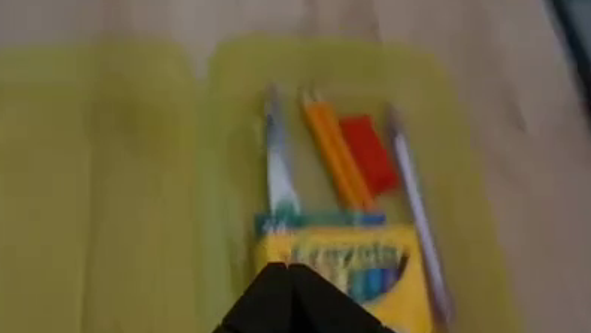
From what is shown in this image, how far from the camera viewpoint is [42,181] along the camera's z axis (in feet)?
0.758

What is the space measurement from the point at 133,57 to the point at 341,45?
5.26 inches

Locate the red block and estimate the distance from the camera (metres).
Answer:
[369,154], 0.284 metres

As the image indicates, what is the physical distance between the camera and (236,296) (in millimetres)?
231

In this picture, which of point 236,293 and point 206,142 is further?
point 206,142

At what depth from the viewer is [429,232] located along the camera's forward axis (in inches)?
10.76

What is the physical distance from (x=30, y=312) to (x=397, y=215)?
0.194 meters

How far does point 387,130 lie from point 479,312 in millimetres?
116

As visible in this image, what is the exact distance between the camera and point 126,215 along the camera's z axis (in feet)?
0.771

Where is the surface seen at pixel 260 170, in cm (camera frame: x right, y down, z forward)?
(-2.0, 0.3, 26.7)

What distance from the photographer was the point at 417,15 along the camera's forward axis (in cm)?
36.2

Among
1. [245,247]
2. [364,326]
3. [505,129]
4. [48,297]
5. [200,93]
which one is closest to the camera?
[364,326]

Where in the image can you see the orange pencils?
[330, 148]

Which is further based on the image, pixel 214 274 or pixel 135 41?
pixel 135 41

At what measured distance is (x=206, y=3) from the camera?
314mm

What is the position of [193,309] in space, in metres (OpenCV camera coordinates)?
(-0.049, 0.068, 0.223)

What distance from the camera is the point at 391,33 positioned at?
1.137 feet

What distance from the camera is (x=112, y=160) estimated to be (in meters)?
0.247

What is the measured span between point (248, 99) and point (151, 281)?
4.76 inches
